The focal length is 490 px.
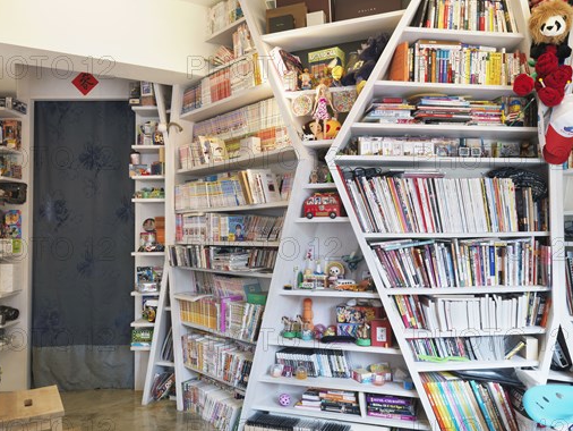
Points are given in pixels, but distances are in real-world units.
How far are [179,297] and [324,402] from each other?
133 centimetres

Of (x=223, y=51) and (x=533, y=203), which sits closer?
(x=533, y=203)

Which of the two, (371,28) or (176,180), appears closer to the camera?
(371,28)

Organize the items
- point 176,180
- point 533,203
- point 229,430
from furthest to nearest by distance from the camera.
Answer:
point 176,180 → point 229,430 → point 533,203

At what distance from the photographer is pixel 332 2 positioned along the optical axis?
2957mm

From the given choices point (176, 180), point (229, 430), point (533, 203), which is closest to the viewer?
point (533, 203)

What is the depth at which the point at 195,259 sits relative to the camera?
11.2 feet

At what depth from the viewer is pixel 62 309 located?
13.3 ft

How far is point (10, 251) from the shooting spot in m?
3.86

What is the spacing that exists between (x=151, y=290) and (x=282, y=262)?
146cm

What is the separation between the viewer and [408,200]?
8.42 feet

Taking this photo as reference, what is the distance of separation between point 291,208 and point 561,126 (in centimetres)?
141

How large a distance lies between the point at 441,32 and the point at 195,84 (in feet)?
5.98

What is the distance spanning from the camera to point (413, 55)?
8.60 ft

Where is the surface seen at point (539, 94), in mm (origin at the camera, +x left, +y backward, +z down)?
(-1266, -2417, -603)

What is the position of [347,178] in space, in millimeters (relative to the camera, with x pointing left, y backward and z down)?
(-333, -2674, -202)

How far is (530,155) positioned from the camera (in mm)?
2641

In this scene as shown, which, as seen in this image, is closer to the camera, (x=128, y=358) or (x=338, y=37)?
(x=338, y=37)

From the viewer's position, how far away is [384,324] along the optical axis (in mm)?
2653

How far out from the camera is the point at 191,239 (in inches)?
137

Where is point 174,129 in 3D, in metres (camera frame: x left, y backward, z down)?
(0.83, -3.66, -0.64)

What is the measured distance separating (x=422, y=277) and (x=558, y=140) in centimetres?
95

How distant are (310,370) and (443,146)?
1.48 metres
